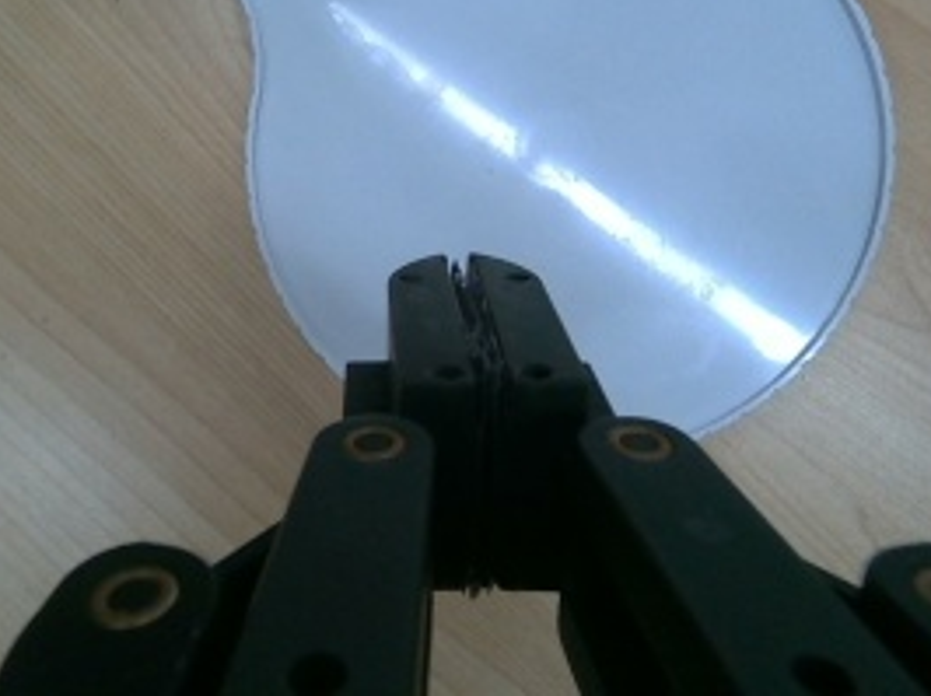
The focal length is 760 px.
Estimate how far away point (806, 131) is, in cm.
19.7
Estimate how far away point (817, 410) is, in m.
0.204
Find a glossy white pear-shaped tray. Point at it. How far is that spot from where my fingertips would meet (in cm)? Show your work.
Where the fingertips would meet: at (454, 319), depth: about 11.2 cm
Glossy white pear-shaped tray: at (572, 92), depth: about 20.6 cm
Forward = object depth - fingertip depth = 20.6 - 11.2 = 9.4 cm
Right of the fingertips: about 3.9 cm
Down from the fingertips: about -5.6 cm
Straight-line distance = sqrt(forward^2 + right^2 + down^2) = sqrt(9.4^2 + 3.9^2 + (-5.6)^2) = 11.6 cm
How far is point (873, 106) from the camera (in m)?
0.195
